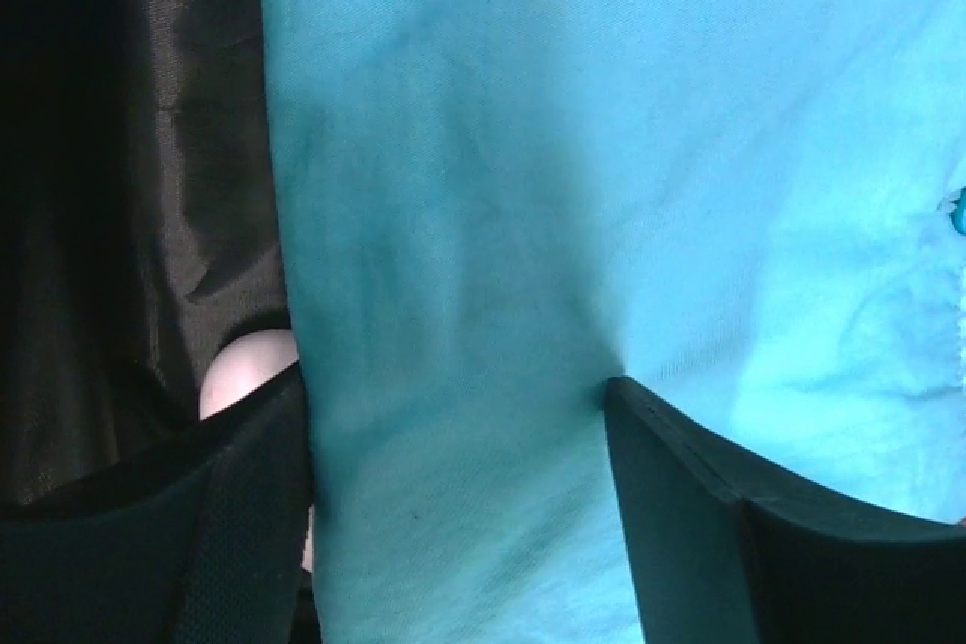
Input: How far should the hand move laterally to line up with the garment located at (636,141)?
Output: right by 29 mm
Input: Tell me the along-axis distance from the gripper's tips to the garment located at (636,141).
Output: about 17 mm
